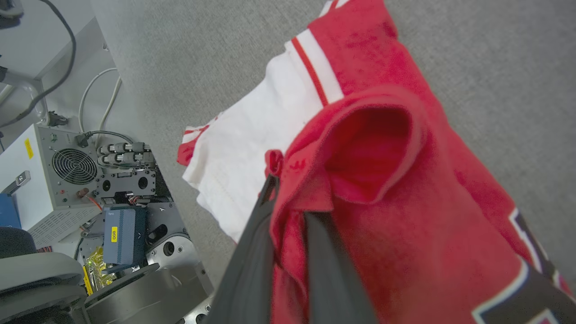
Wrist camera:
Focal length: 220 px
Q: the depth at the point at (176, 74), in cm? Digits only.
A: 20.0
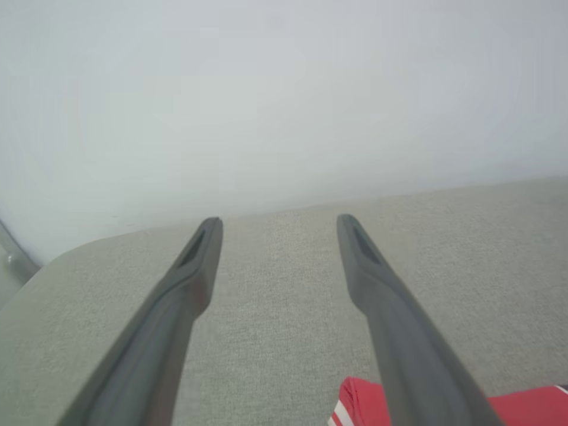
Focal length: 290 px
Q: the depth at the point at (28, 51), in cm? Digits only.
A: 46.6
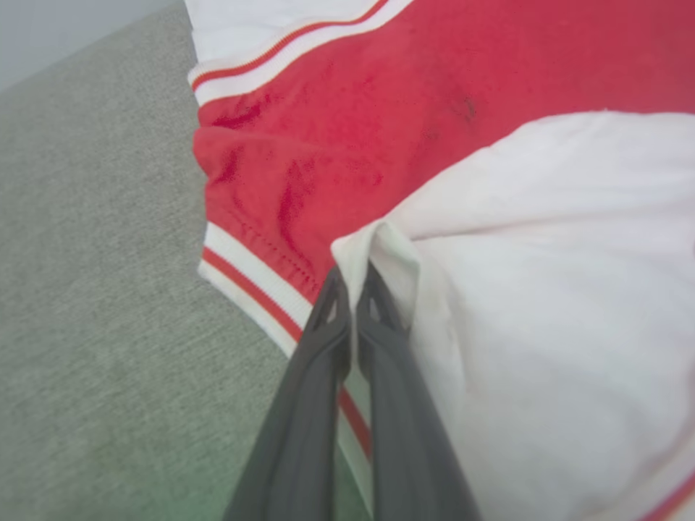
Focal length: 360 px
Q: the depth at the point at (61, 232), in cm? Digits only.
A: 14.4
